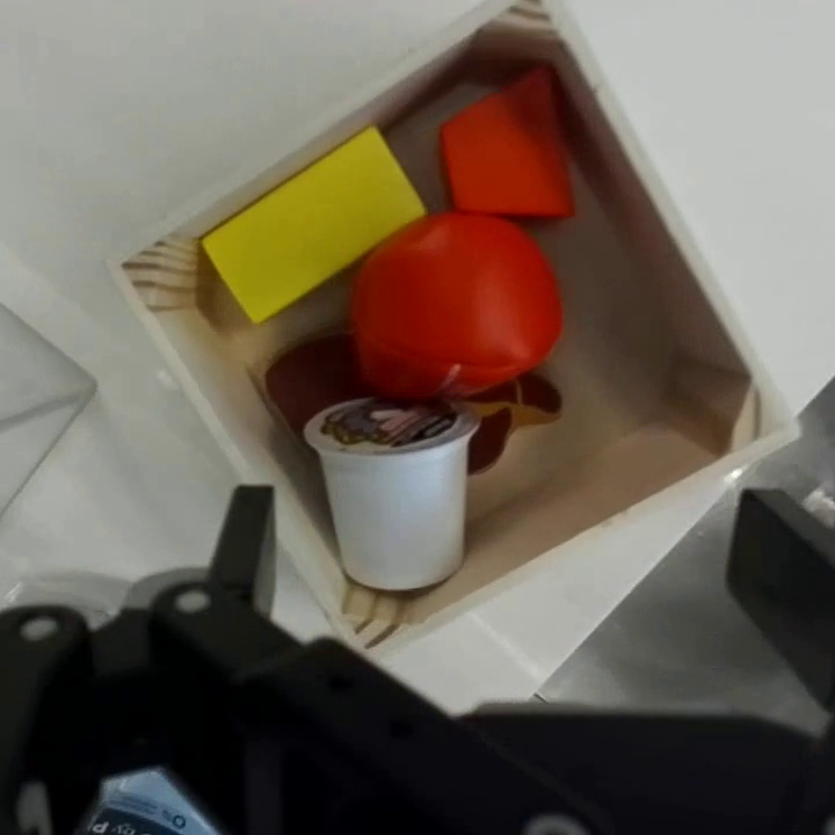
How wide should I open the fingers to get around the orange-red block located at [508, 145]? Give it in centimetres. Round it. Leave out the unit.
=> 3
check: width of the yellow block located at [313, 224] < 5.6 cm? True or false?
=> true
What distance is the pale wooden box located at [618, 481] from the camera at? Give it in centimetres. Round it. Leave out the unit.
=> 24
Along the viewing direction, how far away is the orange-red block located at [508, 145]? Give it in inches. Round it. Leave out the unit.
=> 9
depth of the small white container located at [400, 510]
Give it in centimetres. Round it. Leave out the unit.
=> 23
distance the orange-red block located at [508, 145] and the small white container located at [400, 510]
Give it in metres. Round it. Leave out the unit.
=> 0.10
